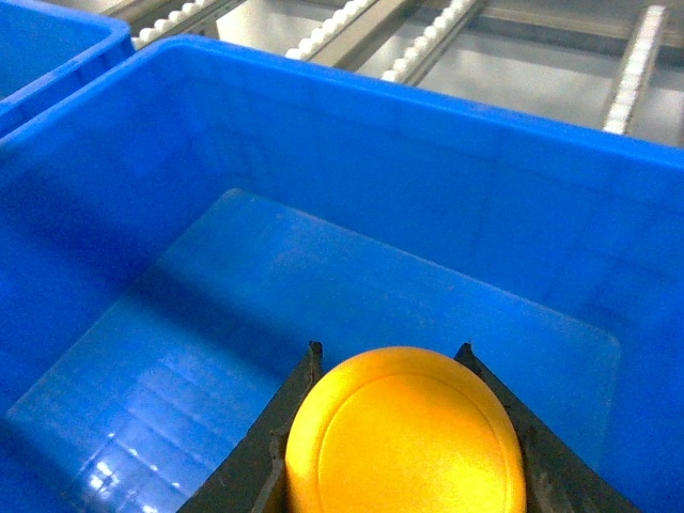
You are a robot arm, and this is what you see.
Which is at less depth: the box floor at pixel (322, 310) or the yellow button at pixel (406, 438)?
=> The yellow button.
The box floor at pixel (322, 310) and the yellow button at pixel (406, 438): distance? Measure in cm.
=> Roughly 30.0 centimeters.
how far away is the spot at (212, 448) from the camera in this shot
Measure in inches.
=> Roughly 12.1 inches.
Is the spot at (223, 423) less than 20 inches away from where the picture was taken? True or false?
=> True
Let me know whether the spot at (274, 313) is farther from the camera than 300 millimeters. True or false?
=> True
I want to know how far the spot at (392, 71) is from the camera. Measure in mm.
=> About 577 millimeters.
